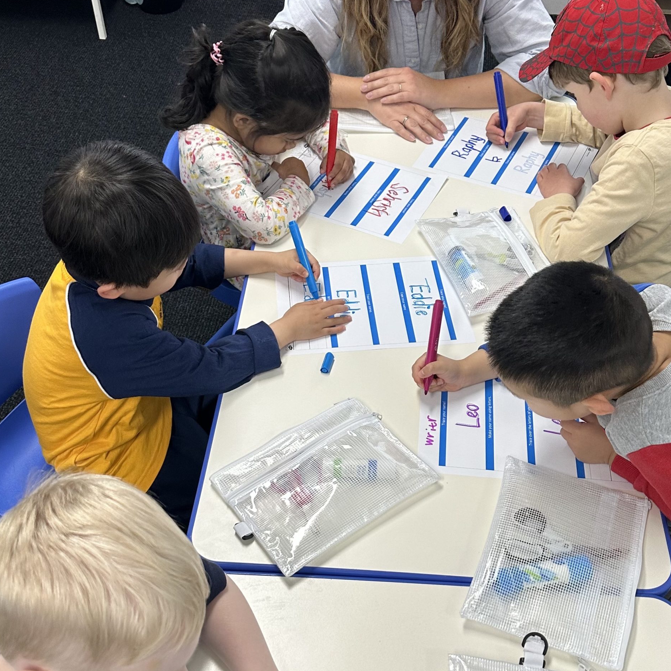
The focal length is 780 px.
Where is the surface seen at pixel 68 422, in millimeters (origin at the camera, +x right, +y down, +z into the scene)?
(-443, 145, 1319)

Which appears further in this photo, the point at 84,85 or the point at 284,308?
the point at 84,85

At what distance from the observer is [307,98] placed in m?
1.50

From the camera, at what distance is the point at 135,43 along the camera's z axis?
347 centimetres

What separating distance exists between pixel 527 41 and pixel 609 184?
2.22 feet

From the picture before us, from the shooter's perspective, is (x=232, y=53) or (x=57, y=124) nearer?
(x=232, y=53)

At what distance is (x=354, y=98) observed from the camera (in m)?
1.79

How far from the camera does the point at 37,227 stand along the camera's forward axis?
2.66 m

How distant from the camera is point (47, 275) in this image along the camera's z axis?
2499mm

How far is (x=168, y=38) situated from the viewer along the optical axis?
3487 millimetres

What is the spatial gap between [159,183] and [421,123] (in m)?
0.74

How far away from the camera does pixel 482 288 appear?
135 cm

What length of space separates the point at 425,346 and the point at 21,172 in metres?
2.14

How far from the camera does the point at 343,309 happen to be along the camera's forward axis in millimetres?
1317

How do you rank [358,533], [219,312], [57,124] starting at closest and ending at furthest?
[358,533]
[219,312]
[57,124]

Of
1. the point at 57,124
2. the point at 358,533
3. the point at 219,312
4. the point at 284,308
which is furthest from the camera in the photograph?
the point at 57,124

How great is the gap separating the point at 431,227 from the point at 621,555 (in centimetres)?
70

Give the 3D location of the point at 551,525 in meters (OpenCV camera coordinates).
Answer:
(0.29, 0.25, 1.04)

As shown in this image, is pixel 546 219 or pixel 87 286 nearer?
pixel 87 286

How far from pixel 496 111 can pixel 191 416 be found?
0.96m

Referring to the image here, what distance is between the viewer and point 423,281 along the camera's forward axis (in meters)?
1.38

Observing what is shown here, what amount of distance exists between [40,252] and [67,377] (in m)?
1.46

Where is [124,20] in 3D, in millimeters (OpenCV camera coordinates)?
(-968, -1443, 3601)
